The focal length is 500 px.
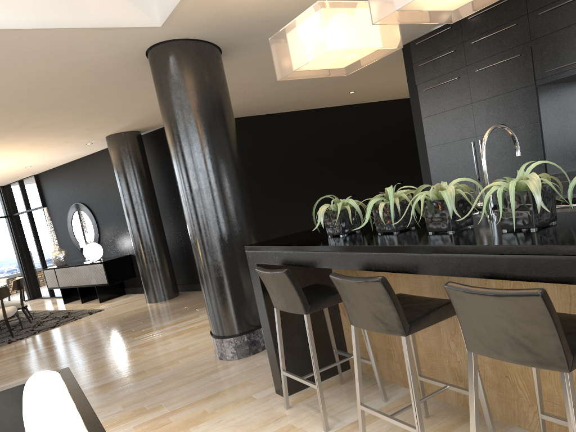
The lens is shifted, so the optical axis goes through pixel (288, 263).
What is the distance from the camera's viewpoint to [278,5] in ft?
12.3

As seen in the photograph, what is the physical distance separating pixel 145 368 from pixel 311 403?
2.11 metres

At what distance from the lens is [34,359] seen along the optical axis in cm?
593

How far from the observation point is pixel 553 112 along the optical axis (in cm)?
469

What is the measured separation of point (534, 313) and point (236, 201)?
10.5 ft

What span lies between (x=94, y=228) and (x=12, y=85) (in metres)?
5.67

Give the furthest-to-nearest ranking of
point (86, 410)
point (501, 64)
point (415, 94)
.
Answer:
point (415, 94)
point (501, 64)
point (86, 410)

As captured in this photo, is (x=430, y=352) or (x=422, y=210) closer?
(x=422, y=210)

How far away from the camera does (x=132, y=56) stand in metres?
4.23

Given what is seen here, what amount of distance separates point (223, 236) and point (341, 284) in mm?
2182

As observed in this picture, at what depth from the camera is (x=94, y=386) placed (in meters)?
4.47

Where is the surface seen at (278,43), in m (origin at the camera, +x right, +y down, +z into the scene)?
(-0.06, -1.31, 2.95)

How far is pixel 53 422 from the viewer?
1620 millimetres

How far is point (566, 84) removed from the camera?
15.7 ft

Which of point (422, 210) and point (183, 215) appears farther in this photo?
point (183, 215)

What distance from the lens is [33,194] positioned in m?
10.9

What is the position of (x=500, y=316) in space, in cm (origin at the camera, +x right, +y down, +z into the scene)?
(68, 17, 159)

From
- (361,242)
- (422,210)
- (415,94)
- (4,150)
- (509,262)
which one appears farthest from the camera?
(4,150)

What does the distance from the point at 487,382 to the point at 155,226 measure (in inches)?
251

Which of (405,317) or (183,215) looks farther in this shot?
(183,215)

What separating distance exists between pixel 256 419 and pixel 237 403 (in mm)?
343

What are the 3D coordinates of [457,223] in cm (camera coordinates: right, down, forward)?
(73, -17, 212)

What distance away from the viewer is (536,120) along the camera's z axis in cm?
462
